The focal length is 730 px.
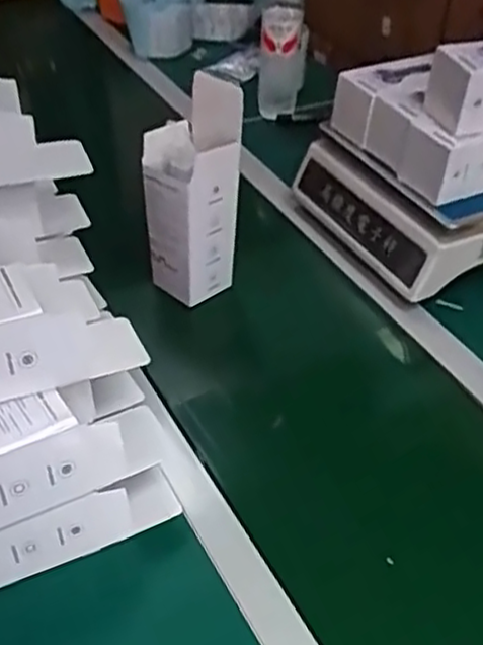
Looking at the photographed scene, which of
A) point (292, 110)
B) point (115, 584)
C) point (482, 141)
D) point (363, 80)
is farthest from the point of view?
point (292, 110)

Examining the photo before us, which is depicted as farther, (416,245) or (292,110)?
(292,110)

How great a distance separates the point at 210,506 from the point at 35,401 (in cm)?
22.0

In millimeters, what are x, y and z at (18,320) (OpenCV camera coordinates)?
(-169, -1, 550)

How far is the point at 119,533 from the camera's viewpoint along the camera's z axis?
63.0cm

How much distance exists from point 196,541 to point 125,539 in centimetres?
6.9

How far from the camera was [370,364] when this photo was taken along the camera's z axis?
871 mm

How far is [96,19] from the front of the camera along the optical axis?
1.546 m

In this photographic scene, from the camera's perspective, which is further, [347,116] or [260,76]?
[260,76]

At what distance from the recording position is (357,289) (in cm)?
89.9

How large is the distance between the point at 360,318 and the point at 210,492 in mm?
297

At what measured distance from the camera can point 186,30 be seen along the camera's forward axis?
1.445 m

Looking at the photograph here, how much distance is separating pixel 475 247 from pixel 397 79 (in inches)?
9.19

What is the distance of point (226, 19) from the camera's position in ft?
4.674

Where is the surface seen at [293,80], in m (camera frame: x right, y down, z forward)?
(0.083, -0.388, 1.246)

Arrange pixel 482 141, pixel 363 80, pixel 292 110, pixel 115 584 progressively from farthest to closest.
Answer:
pixel 292 110, pixel 363 80, pixel 482 141, pixel 115 584

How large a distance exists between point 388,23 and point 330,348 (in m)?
1.332

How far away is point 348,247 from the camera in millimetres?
939

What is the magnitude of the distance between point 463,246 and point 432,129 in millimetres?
135

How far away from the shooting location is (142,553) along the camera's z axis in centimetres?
64.5

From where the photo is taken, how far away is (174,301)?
0.903m

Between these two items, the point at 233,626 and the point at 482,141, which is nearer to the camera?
the point at 233,626

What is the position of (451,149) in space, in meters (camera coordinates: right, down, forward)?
(0.225, -0.183, 0.820)
